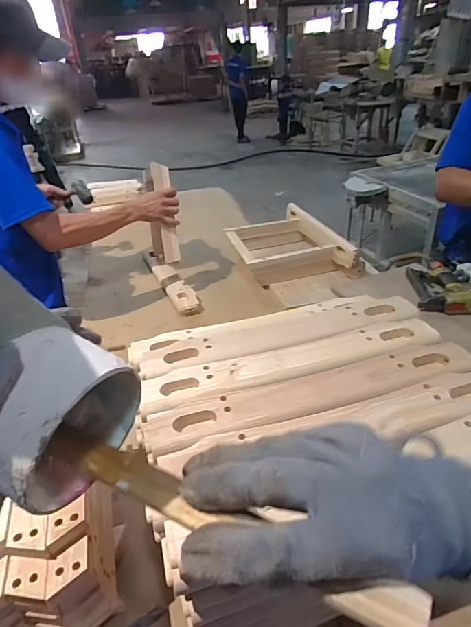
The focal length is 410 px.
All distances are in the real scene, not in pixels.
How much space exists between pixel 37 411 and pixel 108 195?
2048 millimetres

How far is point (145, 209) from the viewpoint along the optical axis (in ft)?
3.841

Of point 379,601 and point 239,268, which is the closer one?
point 379,601

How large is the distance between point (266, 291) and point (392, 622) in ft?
3.683

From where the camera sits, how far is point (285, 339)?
691mm

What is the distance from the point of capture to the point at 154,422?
1.810ft

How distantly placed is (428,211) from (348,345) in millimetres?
1986

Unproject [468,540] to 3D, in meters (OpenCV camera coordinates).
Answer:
(0.114, 0.111, 0.202)

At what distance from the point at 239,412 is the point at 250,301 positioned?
70.3 centimetres

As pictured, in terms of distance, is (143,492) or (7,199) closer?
(143,492)

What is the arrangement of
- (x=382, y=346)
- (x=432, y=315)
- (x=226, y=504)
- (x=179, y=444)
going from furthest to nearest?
(x=432, y=315)
(x=382, y=346)
(x=179, y=444)
(x=226, y=504)

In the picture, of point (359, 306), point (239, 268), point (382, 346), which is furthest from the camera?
point (239, 268)

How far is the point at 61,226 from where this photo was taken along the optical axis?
1.052m

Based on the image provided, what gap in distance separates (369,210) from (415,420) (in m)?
2.444

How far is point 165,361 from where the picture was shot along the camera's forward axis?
666 mm

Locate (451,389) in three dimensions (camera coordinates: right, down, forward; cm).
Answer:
(29.6, 10.4, 56.7)

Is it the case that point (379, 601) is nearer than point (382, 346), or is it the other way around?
point (379, 601)

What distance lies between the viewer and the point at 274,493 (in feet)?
0.582

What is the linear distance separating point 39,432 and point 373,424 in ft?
1.479

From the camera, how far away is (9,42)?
94.0cm

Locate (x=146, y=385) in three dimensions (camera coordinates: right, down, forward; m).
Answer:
(-0.133, 0.108, 0.618)

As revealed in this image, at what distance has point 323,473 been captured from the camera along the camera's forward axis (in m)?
0.177

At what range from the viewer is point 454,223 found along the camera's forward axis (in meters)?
1.368
